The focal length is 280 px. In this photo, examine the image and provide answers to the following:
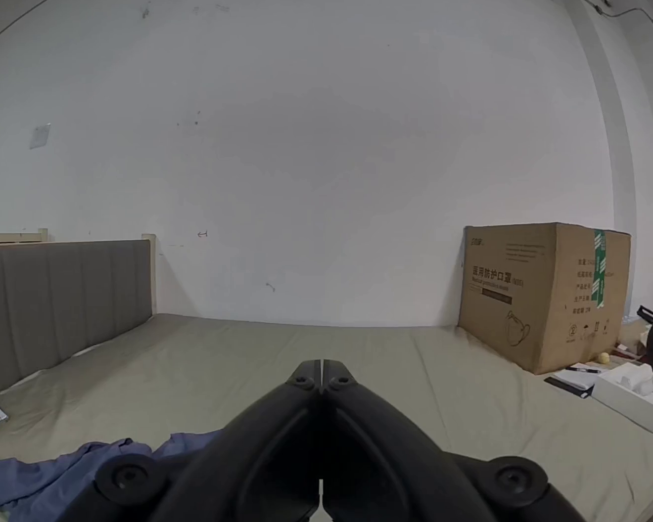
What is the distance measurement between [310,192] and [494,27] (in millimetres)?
1675

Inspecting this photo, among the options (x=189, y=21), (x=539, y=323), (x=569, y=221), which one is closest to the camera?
(x=539, y=323)

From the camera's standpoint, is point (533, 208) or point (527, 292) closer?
point (527, 292)

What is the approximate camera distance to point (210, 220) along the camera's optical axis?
47.67 inches

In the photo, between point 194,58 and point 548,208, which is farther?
point 548,208

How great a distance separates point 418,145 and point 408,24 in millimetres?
774

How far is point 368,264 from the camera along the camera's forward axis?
1266 millimetres

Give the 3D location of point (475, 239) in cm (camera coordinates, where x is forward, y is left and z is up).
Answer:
(118.9, -69.1, 9.4)

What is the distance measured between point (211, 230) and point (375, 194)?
0.768 m

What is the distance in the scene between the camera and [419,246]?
1273 millimetres

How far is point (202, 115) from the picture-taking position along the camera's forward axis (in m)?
1.160

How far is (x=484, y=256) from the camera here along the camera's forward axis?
1.111 meters

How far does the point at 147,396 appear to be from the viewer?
543 mm

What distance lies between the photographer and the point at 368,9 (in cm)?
114.0

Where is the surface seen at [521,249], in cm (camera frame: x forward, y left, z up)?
(85.7, -70.0, 3.0)

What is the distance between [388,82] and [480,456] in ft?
4.893

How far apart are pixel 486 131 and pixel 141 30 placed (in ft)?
7.016

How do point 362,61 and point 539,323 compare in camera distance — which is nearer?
point 539,323

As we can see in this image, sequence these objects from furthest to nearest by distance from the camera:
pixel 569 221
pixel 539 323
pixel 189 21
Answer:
1. pixel 569 221
2. pixel 189 21
3. pixel 539 323

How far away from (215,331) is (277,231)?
19.97 inches

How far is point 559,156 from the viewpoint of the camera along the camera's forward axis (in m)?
1.266

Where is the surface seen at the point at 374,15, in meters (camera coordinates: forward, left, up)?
(1.146, -0.273, 1.357)

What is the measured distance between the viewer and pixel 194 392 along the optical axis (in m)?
0.609
